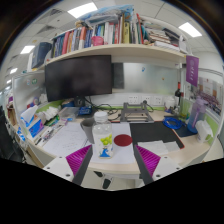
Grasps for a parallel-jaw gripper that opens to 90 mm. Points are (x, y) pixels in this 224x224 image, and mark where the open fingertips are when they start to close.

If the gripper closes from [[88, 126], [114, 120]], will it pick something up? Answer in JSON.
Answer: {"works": true}

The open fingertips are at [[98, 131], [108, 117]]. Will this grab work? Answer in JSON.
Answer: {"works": true}

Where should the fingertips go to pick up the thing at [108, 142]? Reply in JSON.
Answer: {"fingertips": [[91, 127], [112, 121]]}

